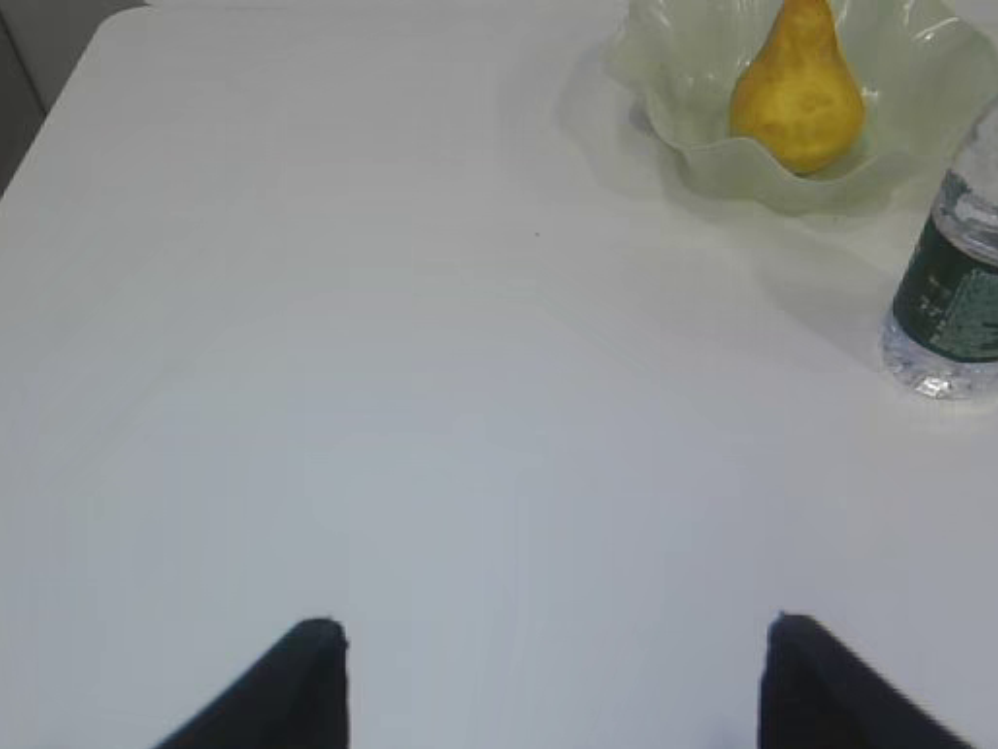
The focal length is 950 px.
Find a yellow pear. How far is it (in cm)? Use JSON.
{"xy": [797, 101], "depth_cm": 49.9}
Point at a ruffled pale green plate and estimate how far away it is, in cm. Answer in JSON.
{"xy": [927, 68], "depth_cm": 56.2}
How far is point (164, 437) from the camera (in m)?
0.419
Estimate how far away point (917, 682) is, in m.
0.355
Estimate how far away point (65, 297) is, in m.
0.471
